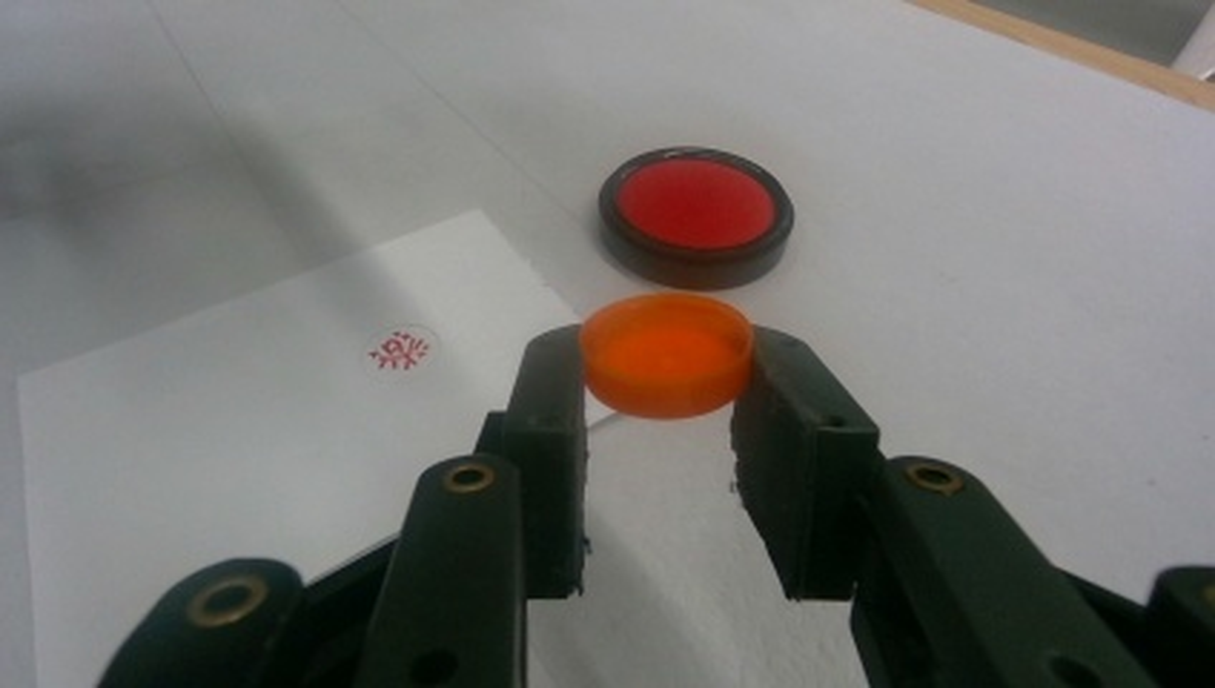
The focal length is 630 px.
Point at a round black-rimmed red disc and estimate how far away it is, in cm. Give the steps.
Pixel: (694, 207)
Opposite edges: (603, 217), (792, 217)
Size in the image = 792 - 603 = 189 px
Actual size ≈ 6.5 cm
Distance from the camera = focal length × actual size / size in the image = 630 × 6.5 / 189 = 21.7 cm
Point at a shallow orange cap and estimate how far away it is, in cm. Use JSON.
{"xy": [663, 322], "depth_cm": 10.6}
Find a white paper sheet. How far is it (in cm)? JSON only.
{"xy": [233, 437], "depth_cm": 16.6}
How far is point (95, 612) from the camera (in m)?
0.135
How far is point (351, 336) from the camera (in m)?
0.191
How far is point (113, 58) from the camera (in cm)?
31.1
